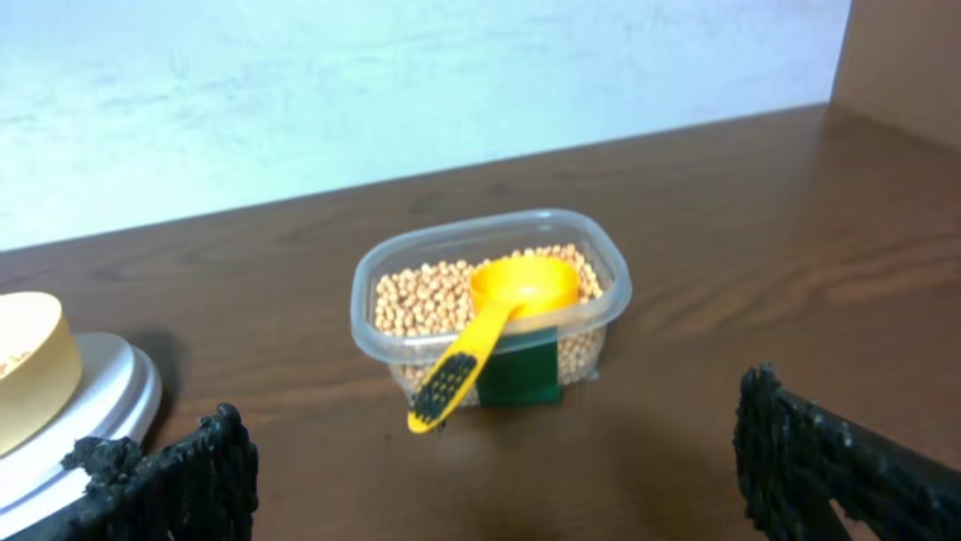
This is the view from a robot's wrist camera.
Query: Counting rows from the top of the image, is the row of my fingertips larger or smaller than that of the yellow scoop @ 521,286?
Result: larger
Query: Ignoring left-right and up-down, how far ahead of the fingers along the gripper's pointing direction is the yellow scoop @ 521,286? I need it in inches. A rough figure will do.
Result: 7
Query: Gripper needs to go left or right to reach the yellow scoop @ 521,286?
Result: right
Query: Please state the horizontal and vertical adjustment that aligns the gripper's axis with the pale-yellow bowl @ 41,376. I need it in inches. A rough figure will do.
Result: left 10 and down 4
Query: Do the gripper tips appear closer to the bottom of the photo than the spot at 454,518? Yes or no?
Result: no
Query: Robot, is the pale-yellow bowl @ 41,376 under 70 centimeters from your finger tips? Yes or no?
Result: yes
